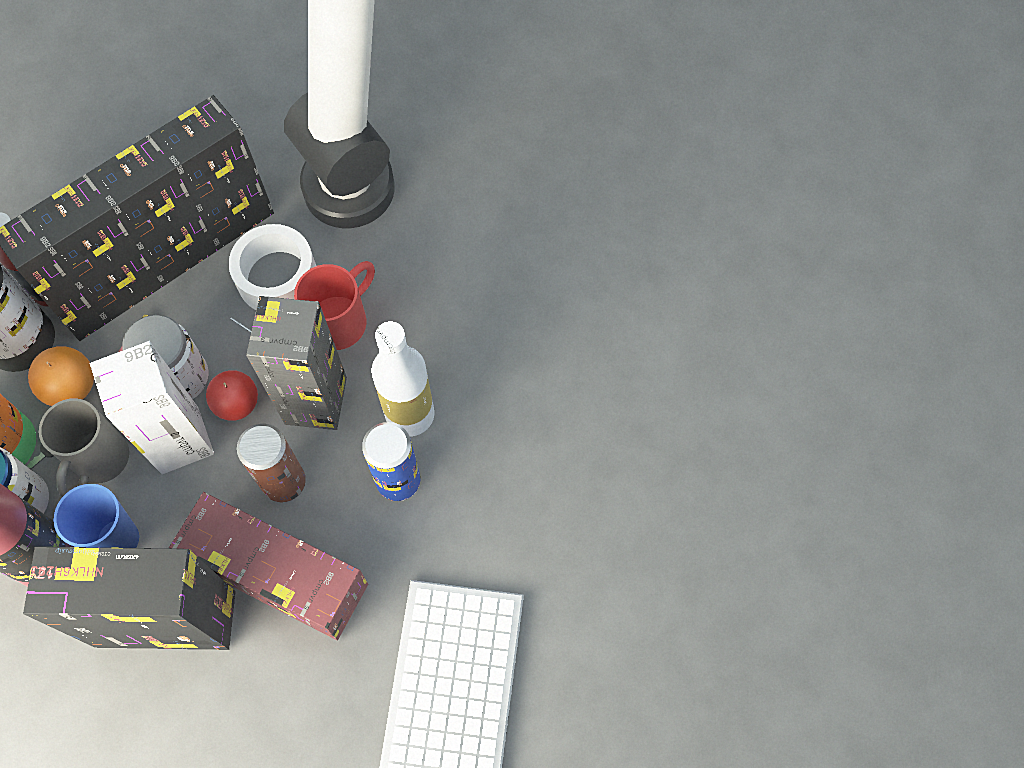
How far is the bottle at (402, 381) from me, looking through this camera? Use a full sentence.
Along the camera's viewing axis, the bottle at (402, 381) is 1.24 m out.
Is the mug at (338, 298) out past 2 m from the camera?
no
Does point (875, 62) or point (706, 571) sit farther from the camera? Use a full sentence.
Between point (875, 62) and point (706, 571), the one lying at greater depth is point (875, 62).
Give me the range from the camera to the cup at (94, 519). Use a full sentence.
The distance between the lens and the cup at (94, 519) is 1.32 m.
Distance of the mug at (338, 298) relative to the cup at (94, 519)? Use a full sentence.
A straight line from the cup at (94, 519) to the mug at (338, 298) would be 0.39 m long.
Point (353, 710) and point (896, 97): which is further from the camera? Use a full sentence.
Of point (353, 710) and point (896, 97), the one farther from the camera is point (896, 97).
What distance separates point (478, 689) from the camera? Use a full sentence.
The depth of point (478, 689) is 1.26 m.
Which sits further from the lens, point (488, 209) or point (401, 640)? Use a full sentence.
Looking at point (401, 640) and point (488, 209), the one further back is point (488, 209).
